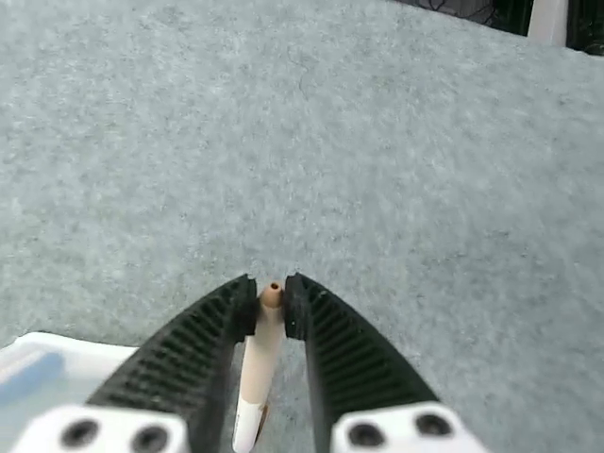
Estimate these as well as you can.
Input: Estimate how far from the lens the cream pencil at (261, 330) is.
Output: 13.6 centimetres
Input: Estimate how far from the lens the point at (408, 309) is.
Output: 28.7 centimetres
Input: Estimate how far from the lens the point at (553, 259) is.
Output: 29.1 centimetres
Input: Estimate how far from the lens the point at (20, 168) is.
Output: 30.6 centimetres
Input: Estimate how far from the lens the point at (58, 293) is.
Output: 28.9 centimetres
